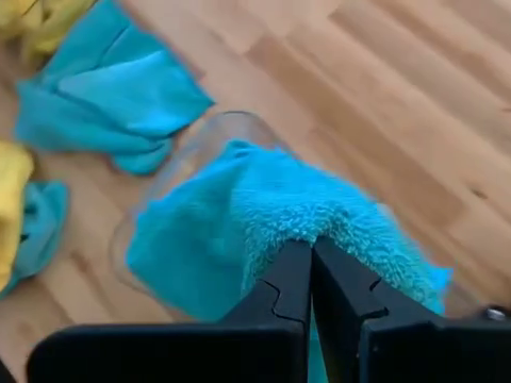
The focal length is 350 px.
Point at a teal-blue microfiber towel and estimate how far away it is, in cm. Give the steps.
Pixel: (115, 95)
Endpoints: (64, 151), (161, 43)
Size in the image = √((161 - 64)² + (151 - 43)²) = 145 px
Physical size ≈ 16.8 cm
Depth = focal length × physical size / size in the image = 350 × 16.8 / 145 = 40.6 cm
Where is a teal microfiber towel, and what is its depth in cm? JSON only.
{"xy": [46, 195], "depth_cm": 39.2}
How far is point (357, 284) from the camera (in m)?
0.07
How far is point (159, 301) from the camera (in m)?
0.38
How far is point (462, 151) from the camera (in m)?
0.35
